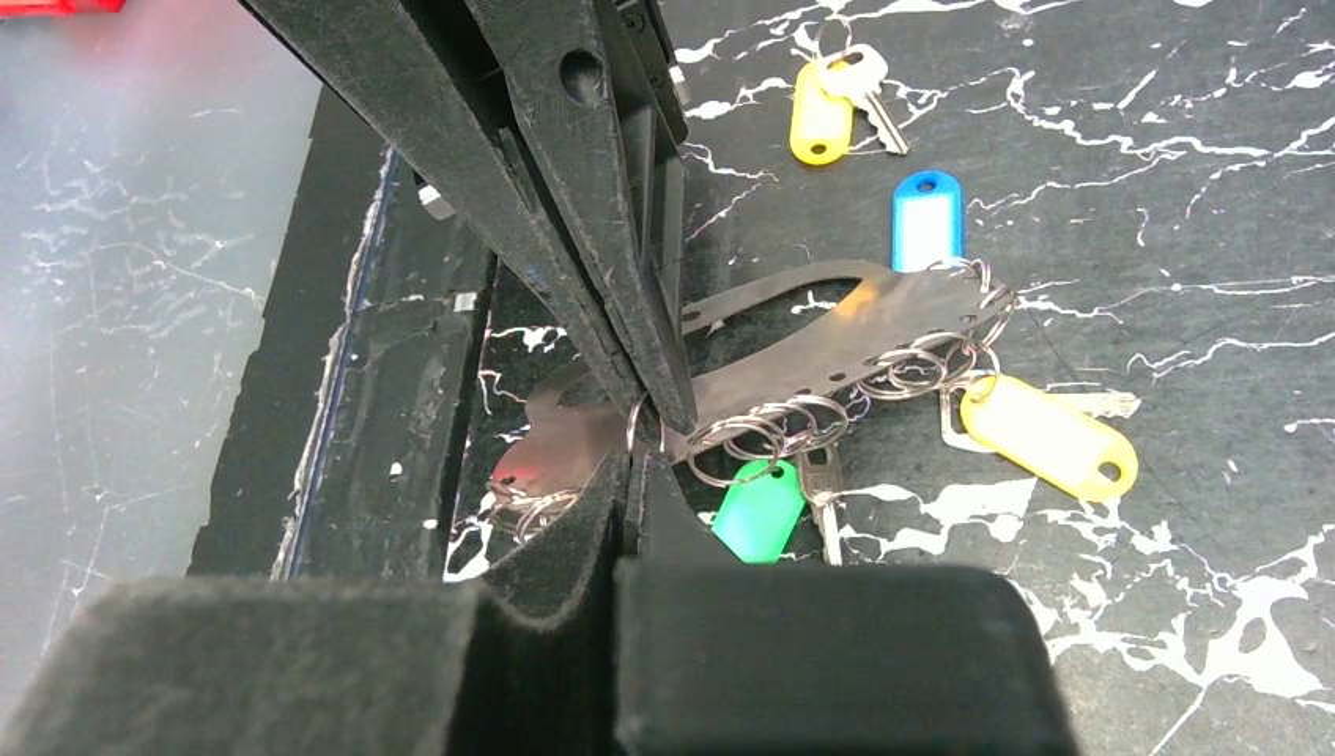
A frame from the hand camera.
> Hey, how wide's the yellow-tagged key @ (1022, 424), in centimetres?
Looks like 2.2 centimetres.
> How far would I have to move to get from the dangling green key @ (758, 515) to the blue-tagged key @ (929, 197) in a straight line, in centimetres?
Approximately 12.0 centimetres.
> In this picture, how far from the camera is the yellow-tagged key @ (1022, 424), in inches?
About 7.8 inches from the camera.
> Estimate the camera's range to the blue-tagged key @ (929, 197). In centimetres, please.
22.4 centimetres.
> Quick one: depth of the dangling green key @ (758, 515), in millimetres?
I'd estimate 194 millimetres.
